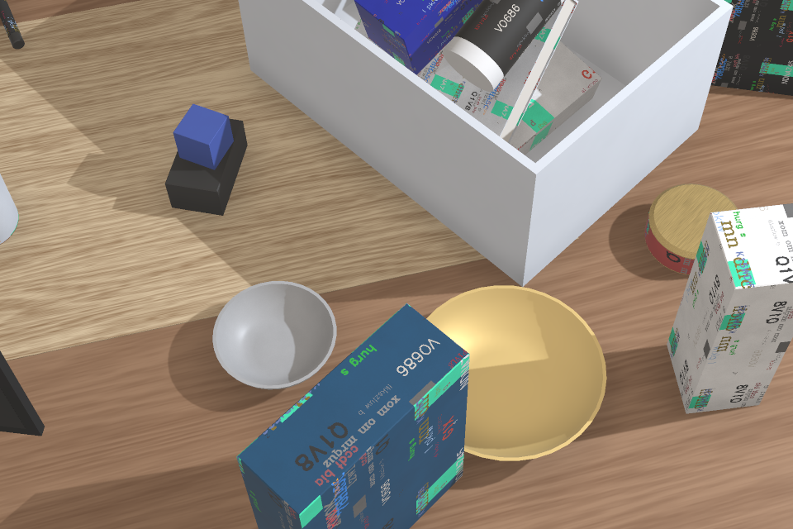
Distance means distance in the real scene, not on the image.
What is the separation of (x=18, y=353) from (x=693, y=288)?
1.940 ft

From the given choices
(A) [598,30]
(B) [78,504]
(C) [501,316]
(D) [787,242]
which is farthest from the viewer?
(A) [598,30]

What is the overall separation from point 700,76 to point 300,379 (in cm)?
46.0

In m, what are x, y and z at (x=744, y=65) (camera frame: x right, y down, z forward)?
(0.347, -0.198, 1.233)

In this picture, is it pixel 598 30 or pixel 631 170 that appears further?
pixel 598 30

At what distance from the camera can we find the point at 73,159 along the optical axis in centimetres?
122.9

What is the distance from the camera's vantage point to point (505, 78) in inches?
45.02

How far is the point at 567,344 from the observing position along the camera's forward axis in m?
1.08

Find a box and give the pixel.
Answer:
(735, 309)

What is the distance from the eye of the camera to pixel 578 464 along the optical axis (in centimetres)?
104.1

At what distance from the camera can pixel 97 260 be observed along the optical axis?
1162 mm

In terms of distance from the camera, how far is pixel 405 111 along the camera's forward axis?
1.09 metres

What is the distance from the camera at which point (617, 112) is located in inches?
41.07

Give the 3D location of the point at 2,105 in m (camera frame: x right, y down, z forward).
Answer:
(-0.403, -0.163, 1.270)

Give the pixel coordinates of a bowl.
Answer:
[274,335]

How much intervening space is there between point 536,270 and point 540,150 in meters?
0.14

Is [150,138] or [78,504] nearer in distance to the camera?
[78,504]

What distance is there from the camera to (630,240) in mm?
1164

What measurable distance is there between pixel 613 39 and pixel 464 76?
0.642 ft
